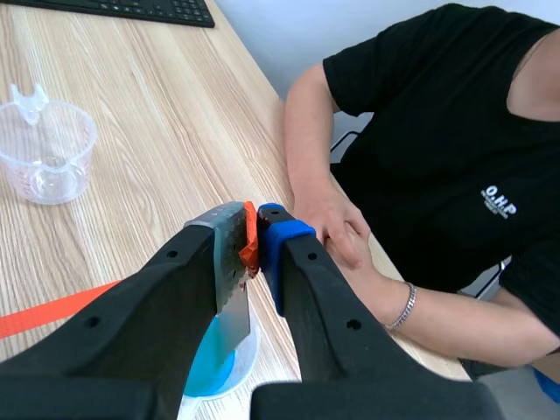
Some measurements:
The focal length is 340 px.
The direct distance between the plate at 243,360 and point 32,138 works out to 335 mm.
In this image, the depth of the plate at 243,360 is roughly 317 mm.
Looking at point 404,136 and point 32,138, the camera sits closer to point 32,138.
Between point 61,183 and point 16,340, the distance is 152 mm.
Relative to point 16,340, point 187,134 is further back by 219 mm.
Of the two, point 298,171 and point 61,183, the one nearest the camera is point 61,183.
Point 112,44 appears at a camera distance of 571 mm.
